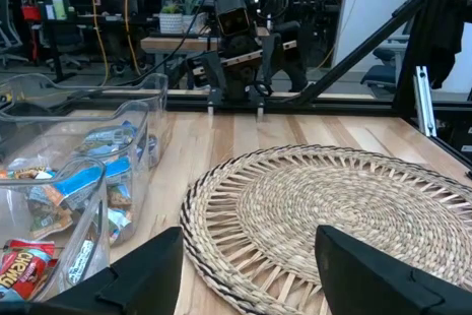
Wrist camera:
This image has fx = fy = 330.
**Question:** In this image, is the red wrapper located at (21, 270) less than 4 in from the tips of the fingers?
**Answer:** No

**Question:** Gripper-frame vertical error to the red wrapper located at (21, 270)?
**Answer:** Down by 3.0 in

